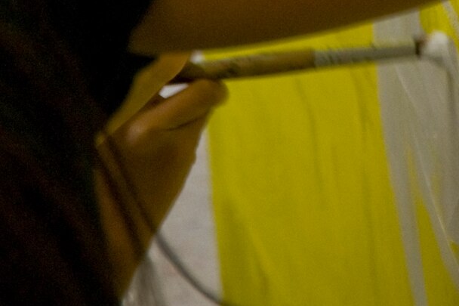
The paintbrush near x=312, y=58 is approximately 1.1 centimeters in width.
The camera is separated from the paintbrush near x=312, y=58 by 110.2 centimeters.
